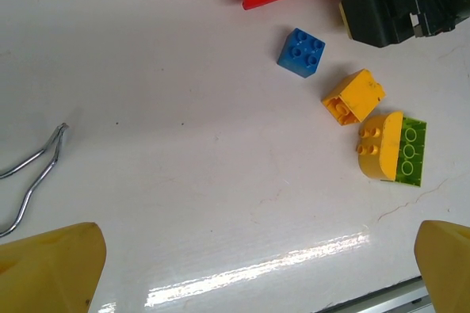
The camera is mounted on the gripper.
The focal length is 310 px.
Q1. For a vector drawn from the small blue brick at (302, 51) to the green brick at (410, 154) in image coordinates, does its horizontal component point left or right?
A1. right

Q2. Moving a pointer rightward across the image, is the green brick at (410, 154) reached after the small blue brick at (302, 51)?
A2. yes

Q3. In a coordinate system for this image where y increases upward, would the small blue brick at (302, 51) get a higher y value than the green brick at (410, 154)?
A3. yes

